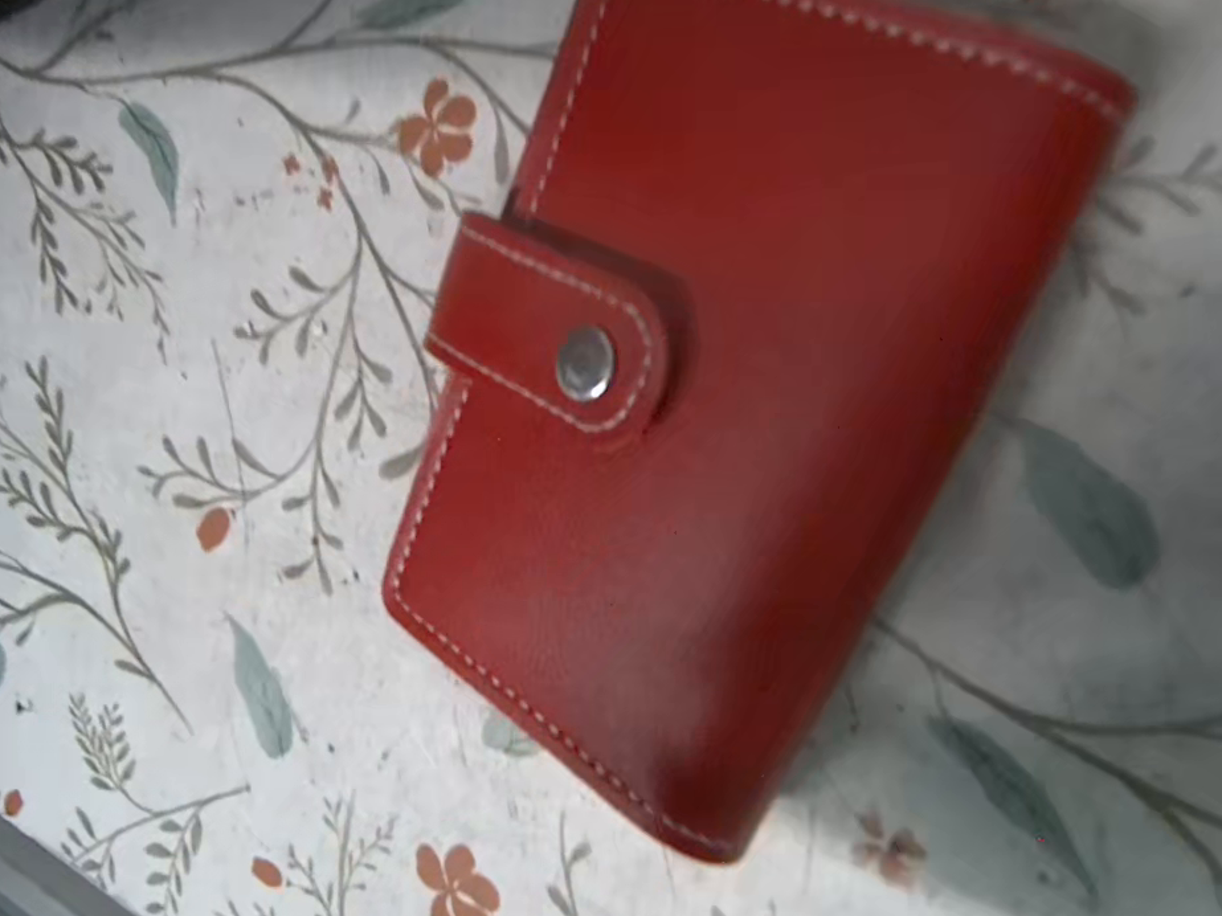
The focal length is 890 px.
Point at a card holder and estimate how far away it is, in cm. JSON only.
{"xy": [756, 367], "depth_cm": 11.1}
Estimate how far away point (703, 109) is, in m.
0.114
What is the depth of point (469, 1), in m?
0.152
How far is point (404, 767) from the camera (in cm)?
17.2
